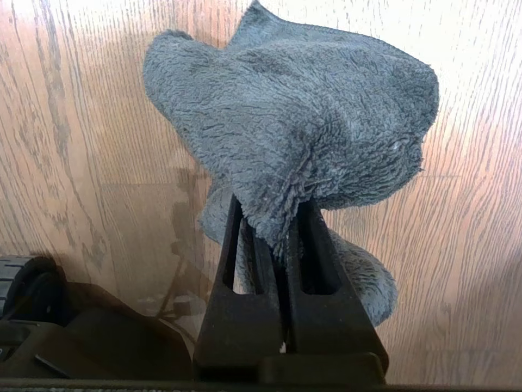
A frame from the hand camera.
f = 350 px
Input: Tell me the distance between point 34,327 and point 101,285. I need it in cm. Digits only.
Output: 19
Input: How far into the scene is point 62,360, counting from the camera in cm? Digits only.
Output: 33
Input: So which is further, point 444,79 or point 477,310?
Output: point 477,310
